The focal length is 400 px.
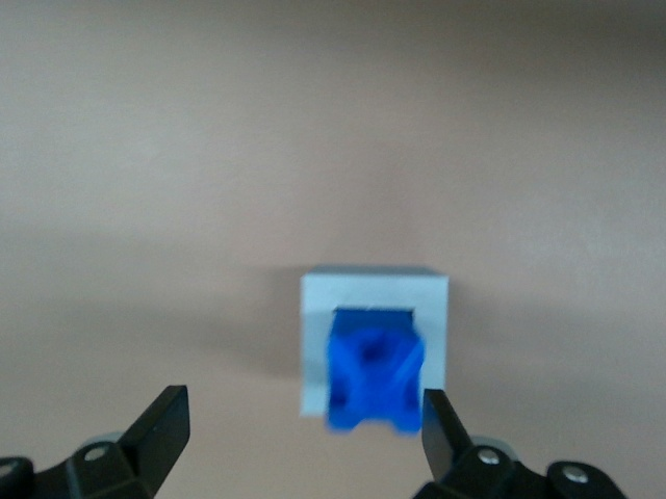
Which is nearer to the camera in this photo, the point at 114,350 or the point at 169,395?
the point at 169,395

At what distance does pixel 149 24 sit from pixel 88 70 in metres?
0.064

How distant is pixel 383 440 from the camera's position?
13.38 inches

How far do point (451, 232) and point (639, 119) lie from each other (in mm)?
176

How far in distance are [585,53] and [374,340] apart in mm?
295

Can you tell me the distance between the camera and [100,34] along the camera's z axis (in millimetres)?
330

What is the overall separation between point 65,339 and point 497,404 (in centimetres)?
37.6

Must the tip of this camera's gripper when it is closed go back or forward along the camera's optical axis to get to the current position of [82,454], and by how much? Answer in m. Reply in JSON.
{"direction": "back", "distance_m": 0.060}

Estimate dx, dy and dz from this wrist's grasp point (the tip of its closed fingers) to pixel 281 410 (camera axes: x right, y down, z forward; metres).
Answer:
(-0.038, 0.084, 0.187)

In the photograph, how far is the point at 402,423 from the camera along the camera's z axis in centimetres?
19.5

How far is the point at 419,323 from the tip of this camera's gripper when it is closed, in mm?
117

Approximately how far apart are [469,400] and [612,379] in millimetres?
120

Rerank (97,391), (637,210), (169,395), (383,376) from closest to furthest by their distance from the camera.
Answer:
(169,395) → (383,376) → (637,210) → (97,391)

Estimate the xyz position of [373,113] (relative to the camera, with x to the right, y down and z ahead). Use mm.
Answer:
(29, -111, 326)

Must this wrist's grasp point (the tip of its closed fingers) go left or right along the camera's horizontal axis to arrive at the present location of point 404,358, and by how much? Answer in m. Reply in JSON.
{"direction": "right", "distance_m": 0.043}

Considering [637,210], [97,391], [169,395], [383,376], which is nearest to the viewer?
[169,395]

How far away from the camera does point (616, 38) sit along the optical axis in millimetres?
317

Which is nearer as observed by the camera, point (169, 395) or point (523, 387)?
point (169, 395)

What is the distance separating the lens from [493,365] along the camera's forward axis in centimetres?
33.4

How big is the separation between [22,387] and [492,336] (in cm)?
40.9

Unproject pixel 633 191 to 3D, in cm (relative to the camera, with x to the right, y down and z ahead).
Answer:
(24.1, -4.8, 32.3)

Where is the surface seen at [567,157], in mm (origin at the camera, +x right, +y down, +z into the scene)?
(187, -75, 323)

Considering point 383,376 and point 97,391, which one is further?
point 97,391

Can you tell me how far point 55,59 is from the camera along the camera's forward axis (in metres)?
0.333

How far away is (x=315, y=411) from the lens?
0.258m

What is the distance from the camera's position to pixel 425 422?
131mm

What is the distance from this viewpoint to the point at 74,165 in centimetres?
33.7
